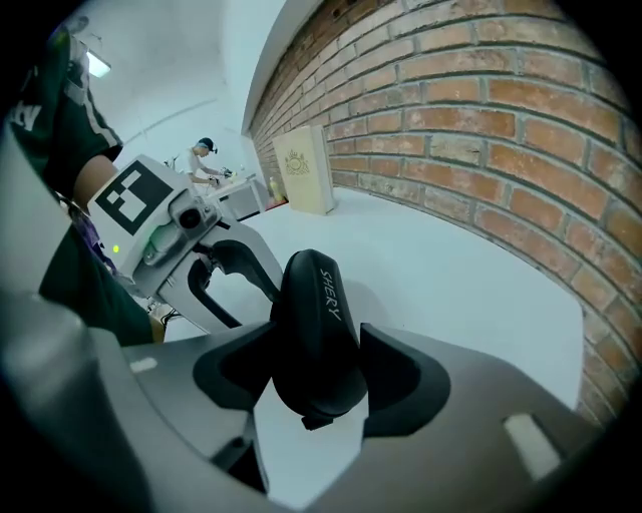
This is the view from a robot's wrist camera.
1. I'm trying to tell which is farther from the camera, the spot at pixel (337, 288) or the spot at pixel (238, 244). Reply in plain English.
The spot at pixel (238, 244) is farther.
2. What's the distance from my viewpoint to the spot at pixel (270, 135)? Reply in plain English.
Around 1112 mm.
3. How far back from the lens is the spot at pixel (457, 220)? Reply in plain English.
266 mm or so.
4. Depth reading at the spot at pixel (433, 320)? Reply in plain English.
147 mm, roughly.
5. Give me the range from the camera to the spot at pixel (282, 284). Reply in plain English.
Estimated at 136 mm.
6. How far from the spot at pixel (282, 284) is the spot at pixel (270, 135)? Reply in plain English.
That's roughly 1487 mm.
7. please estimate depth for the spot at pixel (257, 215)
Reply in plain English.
524 mm, roughly.
